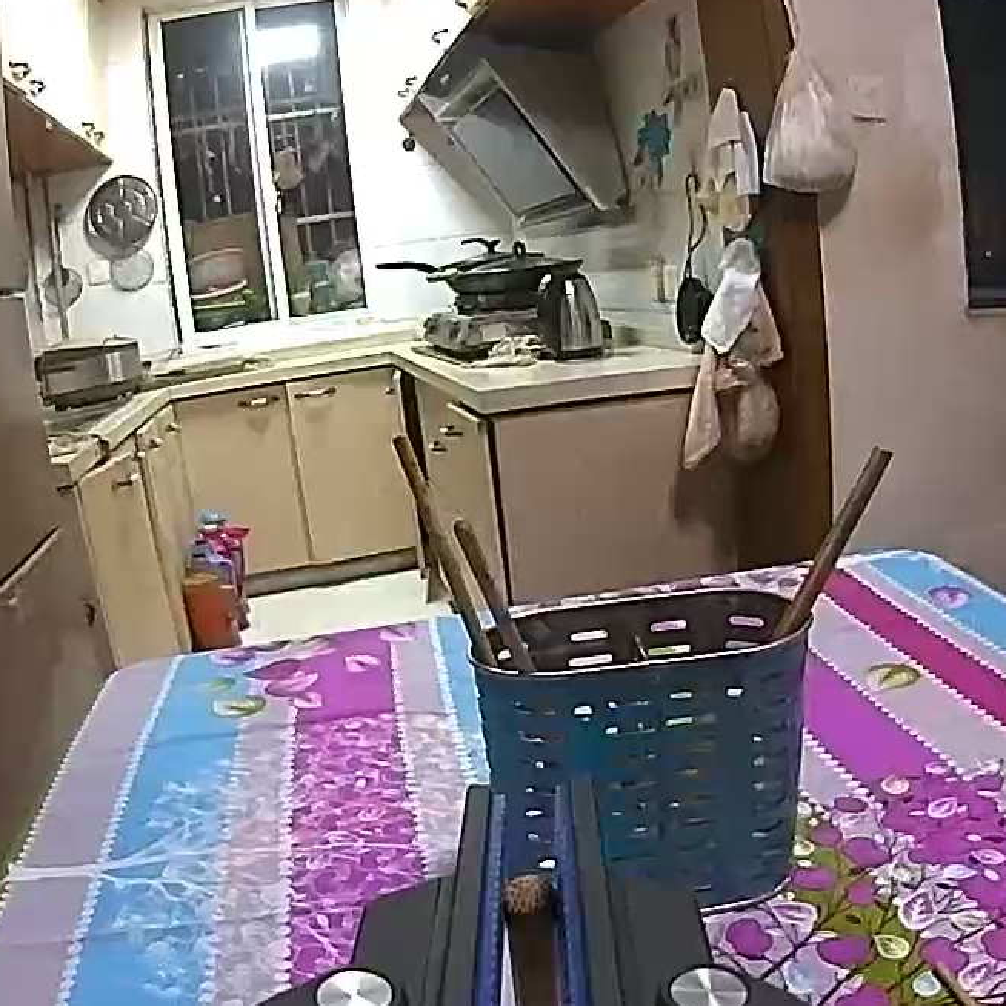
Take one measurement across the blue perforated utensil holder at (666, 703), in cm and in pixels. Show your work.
True size ~ 14.3 cm
Opposite edges: (486, 748), (800, 748)
Apparent size = 800 - 486 = 314 px
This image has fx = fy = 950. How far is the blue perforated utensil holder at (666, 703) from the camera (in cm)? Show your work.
Distance from the camera = focal length * true size / apparent size = 950 * 14.3 / 314 = 43.3 cm
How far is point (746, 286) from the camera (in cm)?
166.0
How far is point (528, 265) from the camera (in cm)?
228.6
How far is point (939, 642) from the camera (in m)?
0.69
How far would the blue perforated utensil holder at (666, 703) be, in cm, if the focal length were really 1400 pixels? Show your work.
Distance from the camera = focal length * true size / apparent size = 1400 * 14.3 / 314 = 63.8 cm
